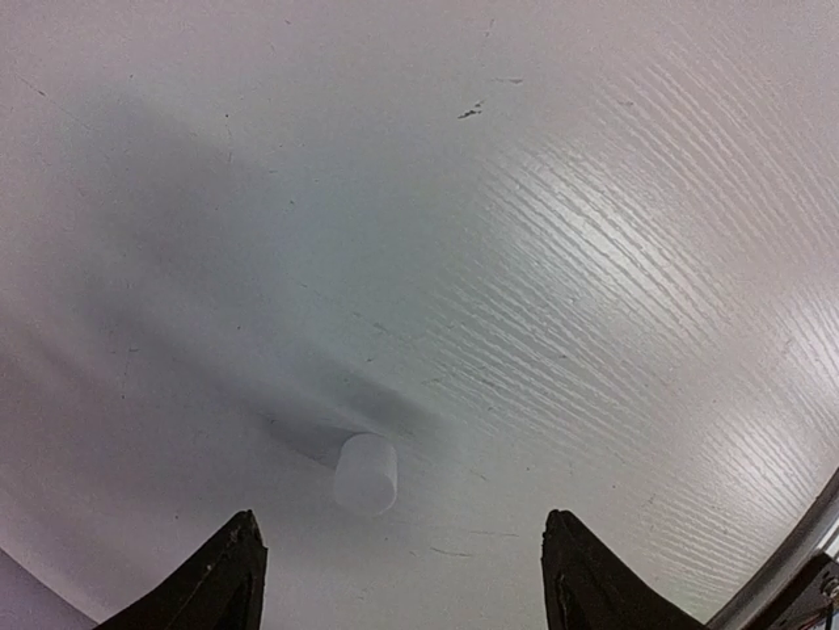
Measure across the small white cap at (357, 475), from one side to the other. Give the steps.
Actual size: about 1.9 cm
Opposite edges: (334, 475), (396, 475)
Apparent size = 396 - 334 = 62 px
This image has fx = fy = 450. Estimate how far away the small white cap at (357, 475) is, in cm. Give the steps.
Depth = focal length * actual size / apparent size = 450 * 1.9 / 62 = 13.8 cm
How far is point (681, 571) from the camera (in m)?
0.168
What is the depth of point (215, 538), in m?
0.077
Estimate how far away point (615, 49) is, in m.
0.120
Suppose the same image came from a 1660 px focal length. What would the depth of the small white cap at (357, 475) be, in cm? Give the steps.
Depth = focal length * actual size / apparent size = 1660 * 1.9 / 62 = 50.9 cm
